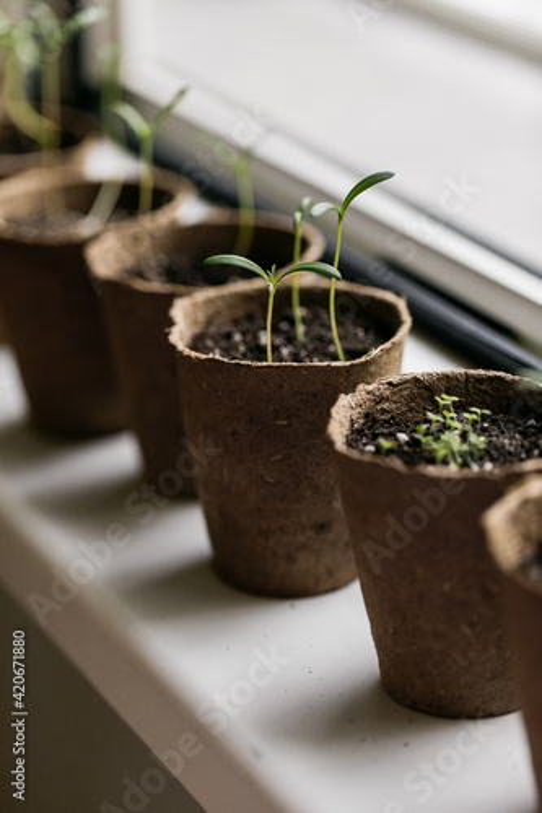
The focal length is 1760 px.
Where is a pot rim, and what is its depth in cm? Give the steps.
Pixel: (305, 286)
Edge pixels: (171, 329), (409, 322)
Span in the image = √((409 - 171)² + (329 - 322)²) = 238 px
Actual span ≈ 8.0 cm
Distance from the camera = focal length · actual span / span in the image = 1760 · 8.0 / 238 = 59.2 cm
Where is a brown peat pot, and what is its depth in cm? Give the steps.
Pixel: (275, 443)
Edge pixels: (272, 595), (279, 290)
Span in the image = √((279 - 272)² + (595 - 290)²) = 305 px
Actual span ≈ 9.9 cm
Distance from the camera = focal length · actual span / span in the image = 1760 · 9.9 / 305 = 57.1 cm
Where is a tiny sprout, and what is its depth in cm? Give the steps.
Pixel: (339, 236)
Edge pixels: (339, 358), (358, 181)
Span in the image = √((358 - 339)² + (358 - 181)²) = 178 px
Actual span ≈ 5.4 cm
Distance from the camera = focal length · actual span / span in the image = 1760 · 5.4 / 178 = 53.4 cm
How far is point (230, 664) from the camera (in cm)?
56.7
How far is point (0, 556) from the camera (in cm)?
66.1
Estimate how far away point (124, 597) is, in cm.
60.8
